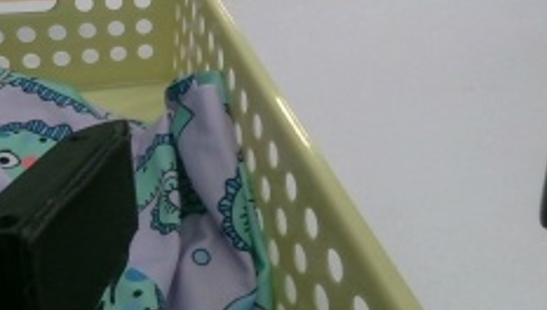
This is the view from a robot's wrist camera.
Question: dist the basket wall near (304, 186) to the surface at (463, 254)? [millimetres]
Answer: 120 mm

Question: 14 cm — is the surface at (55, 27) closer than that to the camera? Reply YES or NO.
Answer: NO

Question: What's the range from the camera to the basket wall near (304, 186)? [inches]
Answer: 5.8 in

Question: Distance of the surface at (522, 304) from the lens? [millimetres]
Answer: 216 mm

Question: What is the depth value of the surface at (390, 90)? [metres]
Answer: 0.328 m

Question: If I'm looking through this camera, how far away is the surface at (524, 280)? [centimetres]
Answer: 22.5 cm

